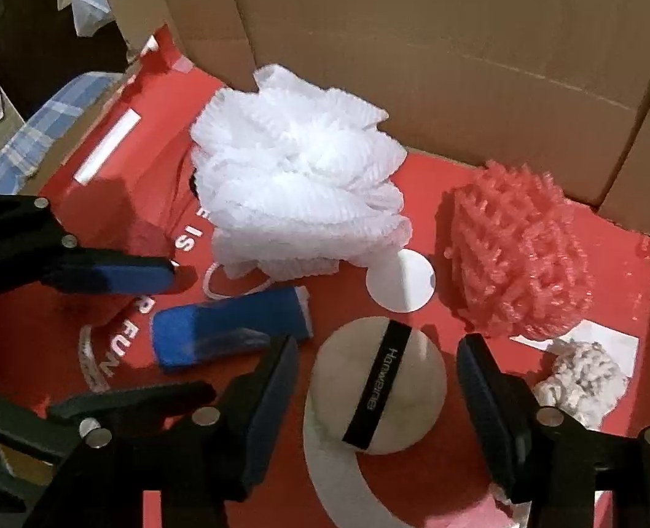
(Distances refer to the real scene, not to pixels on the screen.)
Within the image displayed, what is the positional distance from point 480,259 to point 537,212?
0.087 ft

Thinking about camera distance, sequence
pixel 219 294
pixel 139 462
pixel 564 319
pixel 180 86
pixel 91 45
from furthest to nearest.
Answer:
pixel 91 45 > pixel 180 86 > pixel 219 294 > pixel 564 319 > pixel 139 462

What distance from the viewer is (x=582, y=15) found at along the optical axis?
0.300 ft

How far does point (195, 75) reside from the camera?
0.231 meters

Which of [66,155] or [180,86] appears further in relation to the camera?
[180,86]

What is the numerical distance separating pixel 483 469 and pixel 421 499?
0.027 meters

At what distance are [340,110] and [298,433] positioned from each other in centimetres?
13.3

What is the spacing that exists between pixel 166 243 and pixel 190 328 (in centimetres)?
6.5

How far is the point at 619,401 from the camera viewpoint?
0.121 meters

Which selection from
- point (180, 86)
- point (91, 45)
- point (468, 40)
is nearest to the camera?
point (468, 40)

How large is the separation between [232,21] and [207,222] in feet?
0.392

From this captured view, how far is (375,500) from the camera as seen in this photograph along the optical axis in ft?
0.416

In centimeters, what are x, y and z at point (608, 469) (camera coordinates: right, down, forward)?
(5.8, 4.5, 5.5)

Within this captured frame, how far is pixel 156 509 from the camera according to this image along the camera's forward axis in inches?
5.27

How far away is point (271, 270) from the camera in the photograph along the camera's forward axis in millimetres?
161

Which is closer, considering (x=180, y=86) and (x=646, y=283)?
(x=646, y=283)

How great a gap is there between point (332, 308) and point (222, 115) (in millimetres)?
94

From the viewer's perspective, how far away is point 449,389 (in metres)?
0.143

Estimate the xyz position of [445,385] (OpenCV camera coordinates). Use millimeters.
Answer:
(45, 47, 134)

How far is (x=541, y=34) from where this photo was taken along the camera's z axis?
0.109 m

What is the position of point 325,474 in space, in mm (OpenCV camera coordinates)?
(-2, 84, 135)

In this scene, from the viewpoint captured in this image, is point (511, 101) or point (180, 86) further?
point (180, 86)

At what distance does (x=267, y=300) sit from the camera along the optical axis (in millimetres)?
159
